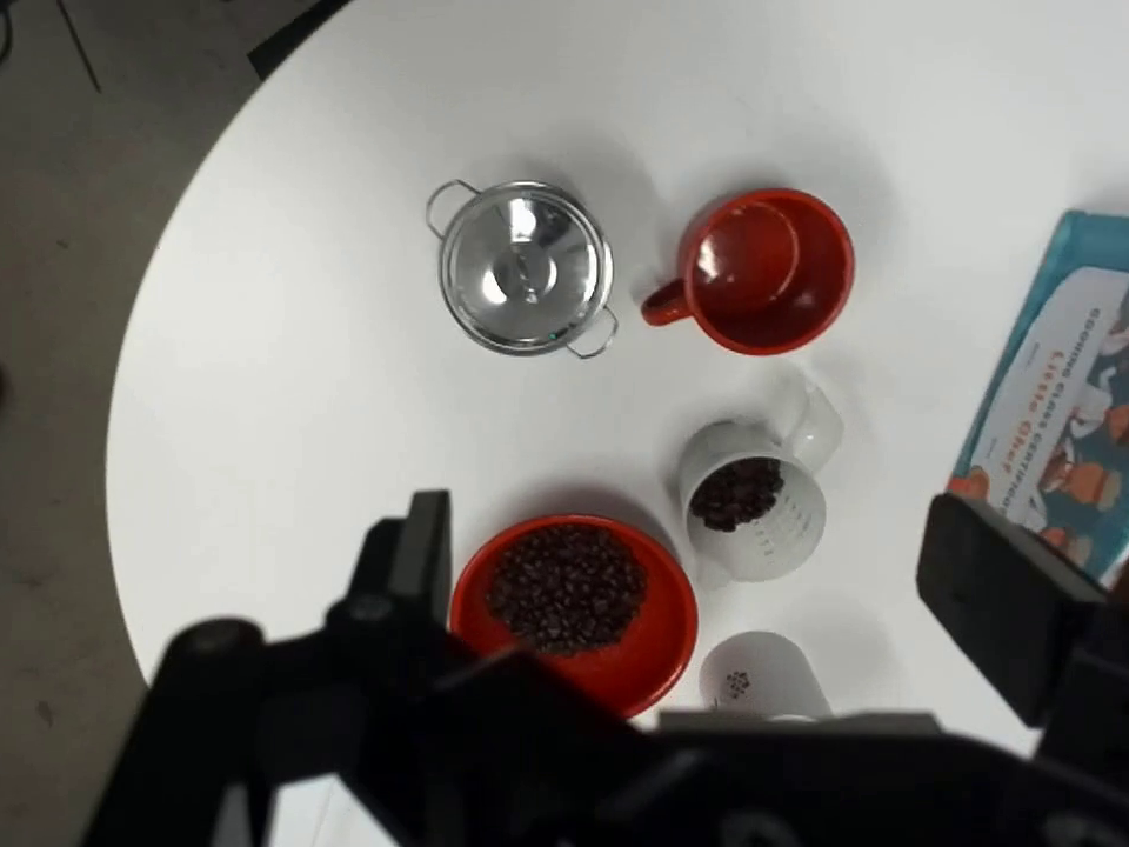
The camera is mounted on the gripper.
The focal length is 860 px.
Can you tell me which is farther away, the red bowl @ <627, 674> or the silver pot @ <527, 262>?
the red bowl

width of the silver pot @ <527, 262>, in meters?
0.099 meters

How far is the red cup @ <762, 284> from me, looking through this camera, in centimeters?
55.7 centimeters

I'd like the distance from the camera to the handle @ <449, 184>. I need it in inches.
21.6 inches

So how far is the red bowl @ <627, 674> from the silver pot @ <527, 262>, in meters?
0.307 meters

